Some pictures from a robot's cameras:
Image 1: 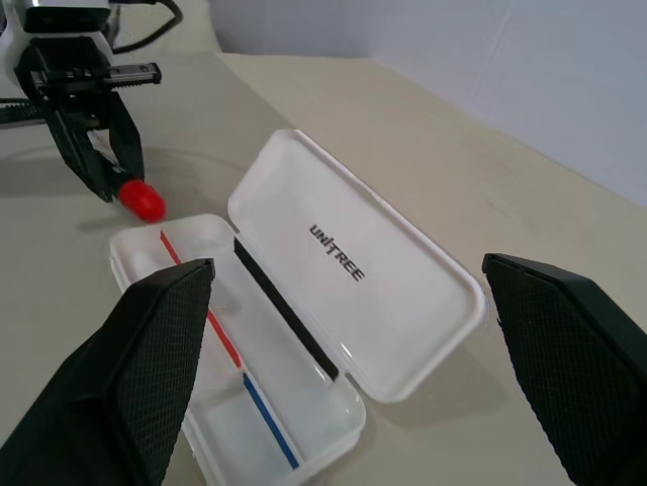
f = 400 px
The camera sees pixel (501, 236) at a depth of 42.3 cm.
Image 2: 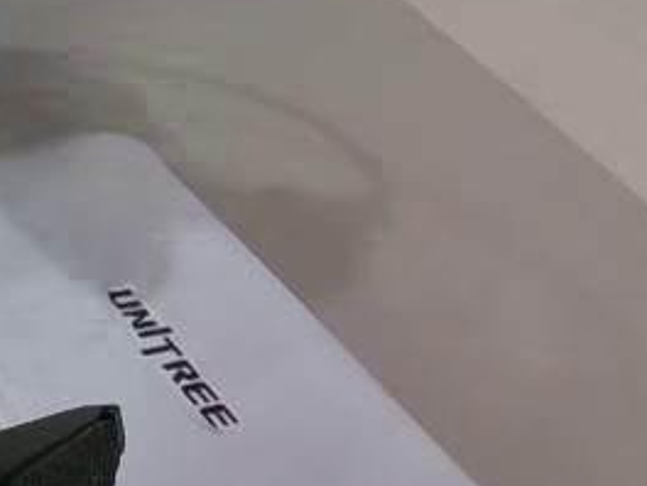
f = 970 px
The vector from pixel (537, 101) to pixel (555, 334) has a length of 16.3 cm.
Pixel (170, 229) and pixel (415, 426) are 10.3 cm apart.
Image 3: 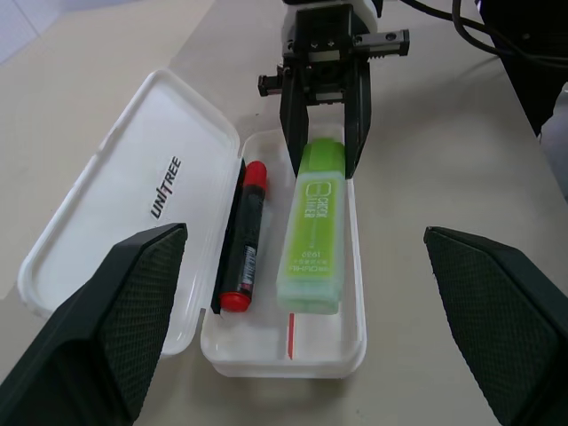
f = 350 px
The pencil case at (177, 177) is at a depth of 22.5 cm.
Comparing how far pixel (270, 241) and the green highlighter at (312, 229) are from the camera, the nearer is the green highlighter at (312, 229).
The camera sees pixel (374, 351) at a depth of 17.8 cm.
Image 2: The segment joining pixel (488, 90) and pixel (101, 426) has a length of 36.4 cm.
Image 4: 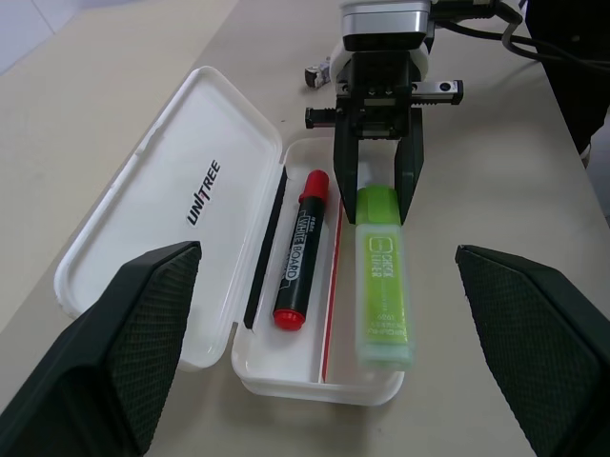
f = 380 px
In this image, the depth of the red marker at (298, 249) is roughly 23.5 cm.
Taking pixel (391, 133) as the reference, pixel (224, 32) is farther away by 30.7 cm.
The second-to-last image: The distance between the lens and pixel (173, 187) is 21.9 cm.
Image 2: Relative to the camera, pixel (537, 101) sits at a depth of 43.6 cm.
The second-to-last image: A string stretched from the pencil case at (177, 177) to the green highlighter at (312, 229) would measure 10.3 cm.
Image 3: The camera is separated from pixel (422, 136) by 28.1 cm.
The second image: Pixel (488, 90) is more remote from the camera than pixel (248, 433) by 19.5 cm.
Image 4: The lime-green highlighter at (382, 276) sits 19.5 cm from the camera.
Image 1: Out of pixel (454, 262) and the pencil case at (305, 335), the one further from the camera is the pencil case at (305, 335).
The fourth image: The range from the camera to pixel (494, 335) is 8.3 cm.
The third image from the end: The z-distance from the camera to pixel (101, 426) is 9.6 cm.
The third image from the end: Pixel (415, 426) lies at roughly 24.8 cm from the camera.
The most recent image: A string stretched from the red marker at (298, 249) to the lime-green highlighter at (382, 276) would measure 6.1 cm.
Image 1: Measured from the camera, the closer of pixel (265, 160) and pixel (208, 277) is pixel (208, 277).
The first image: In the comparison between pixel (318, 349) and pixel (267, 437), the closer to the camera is pixel (267, 437).
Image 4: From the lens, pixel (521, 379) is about 7.2 cm away.
